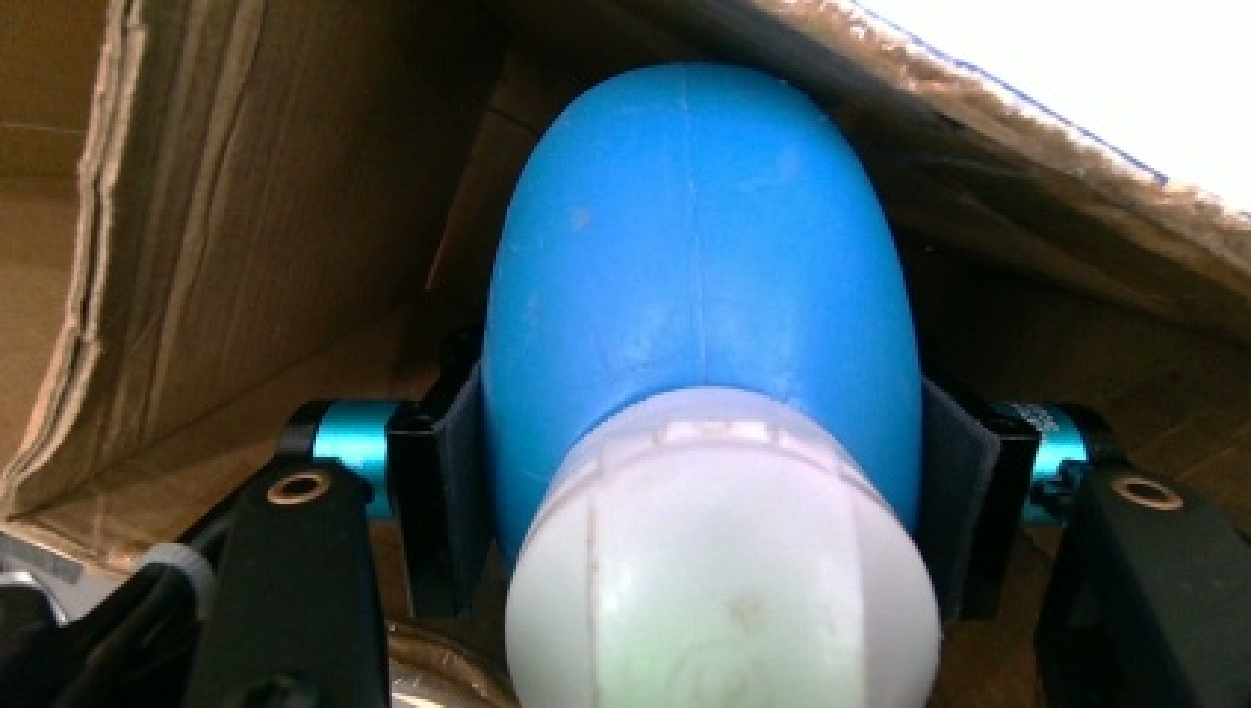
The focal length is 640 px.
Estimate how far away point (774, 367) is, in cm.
7.4
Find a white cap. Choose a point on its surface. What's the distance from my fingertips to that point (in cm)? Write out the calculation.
Where the fingertips would meet: at (680, 396), depth ≈ 11.4 cm
White cap: at (724, 585), depth ≈ 5.2 cm
Ahead = object depth - fingertip depth = 5.2 - 11.4 = -6.2 cm
Right of the fingertips ≈ -0.1 cm
Down from the fingertips ≈ 1.2 cm
Straight-line distance = sqrt(ahead^2 + right^2 + down^2) = sqrt((-6.2)^2 + (-0.1)^2 + 1.2^2) = 6.3 cm
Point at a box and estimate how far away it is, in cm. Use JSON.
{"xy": [264, 151], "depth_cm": 9.8}
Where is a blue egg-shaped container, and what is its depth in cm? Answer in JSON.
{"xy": [697, 258], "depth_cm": 7.7}
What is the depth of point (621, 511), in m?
0.057
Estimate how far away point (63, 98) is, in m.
0.173
